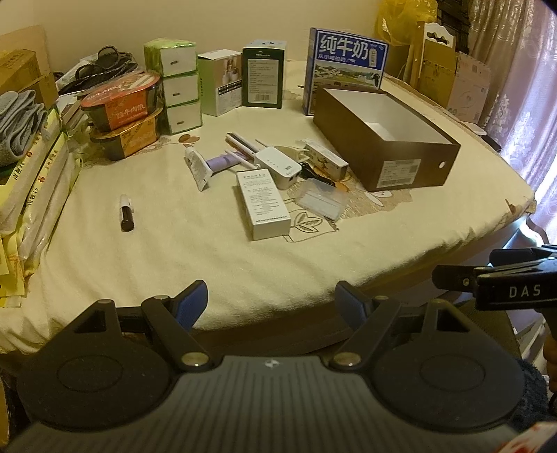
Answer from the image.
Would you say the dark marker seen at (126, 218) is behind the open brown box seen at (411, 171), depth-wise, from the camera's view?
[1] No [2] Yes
[1] No
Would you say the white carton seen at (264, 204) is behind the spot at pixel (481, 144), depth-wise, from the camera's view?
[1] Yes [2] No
[2] No
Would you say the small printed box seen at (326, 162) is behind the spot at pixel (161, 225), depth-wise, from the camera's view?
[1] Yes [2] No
[1] Yes
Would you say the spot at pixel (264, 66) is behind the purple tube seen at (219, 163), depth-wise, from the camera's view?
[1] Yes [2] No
[1] Yes
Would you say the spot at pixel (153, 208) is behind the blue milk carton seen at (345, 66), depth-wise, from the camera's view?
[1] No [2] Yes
[1] No
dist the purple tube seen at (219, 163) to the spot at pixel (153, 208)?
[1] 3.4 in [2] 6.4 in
[2] 6.4 in
